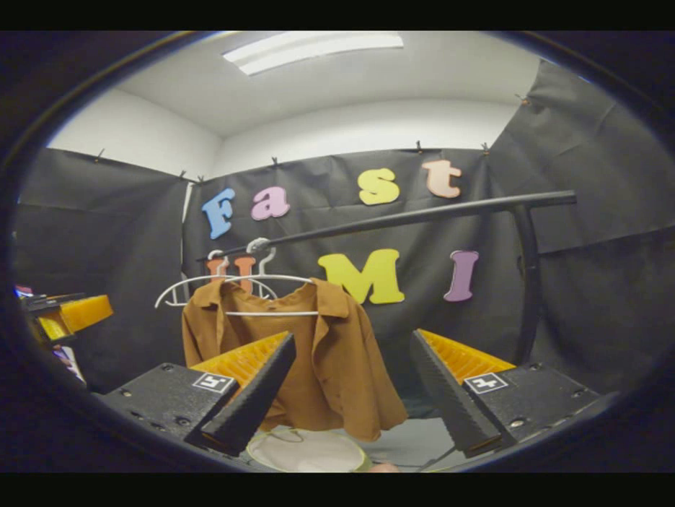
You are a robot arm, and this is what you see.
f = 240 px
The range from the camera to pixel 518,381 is 6 centimetres.
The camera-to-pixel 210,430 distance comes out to 5 centimetres.
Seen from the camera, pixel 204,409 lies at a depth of 5 centimetres.
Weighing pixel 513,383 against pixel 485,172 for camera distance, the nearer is pixel 513,383.
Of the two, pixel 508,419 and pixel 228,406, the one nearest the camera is pixel 508,419.
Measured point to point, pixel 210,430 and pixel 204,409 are 1 centimetre apart.
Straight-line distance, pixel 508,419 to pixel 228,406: 10 centimetres.
